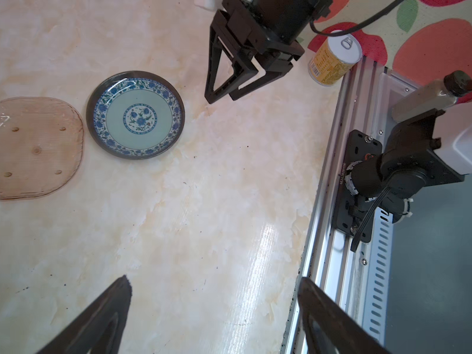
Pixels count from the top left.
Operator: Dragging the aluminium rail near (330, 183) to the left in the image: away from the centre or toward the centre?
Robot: toward the centre
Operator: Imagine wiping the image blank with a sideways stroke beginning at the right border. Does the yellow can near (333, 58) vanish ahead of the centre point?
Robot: yes
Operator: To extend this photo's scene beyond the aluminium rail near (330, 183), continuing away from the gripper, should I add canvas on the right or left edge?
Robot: right
